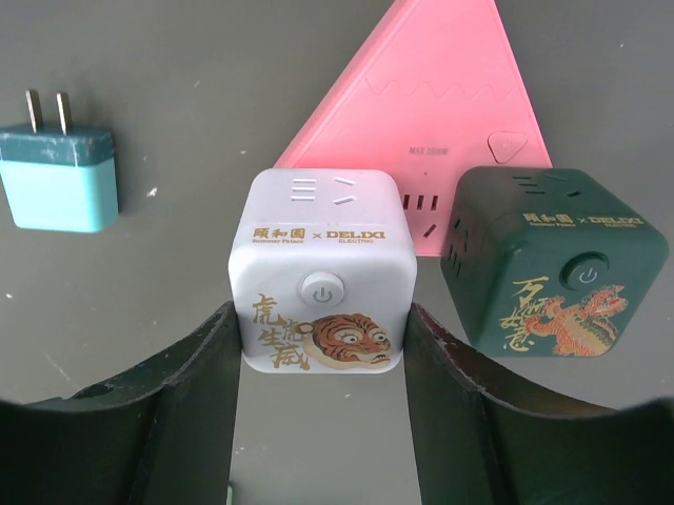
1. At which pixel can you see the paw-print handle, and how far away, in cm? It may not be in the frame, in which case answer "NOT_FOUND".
NOT_FOUND
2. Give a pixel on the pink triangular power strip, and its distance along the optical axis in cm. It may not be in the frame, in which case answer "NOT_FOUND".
[421, 116], 15.7 centimeters
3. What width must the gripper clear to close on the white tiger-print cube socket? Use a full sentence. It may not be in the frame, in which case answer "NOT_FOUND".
A gripper closing on the white tiger-print cube socket needs an opening of about 5.5 centimeters.
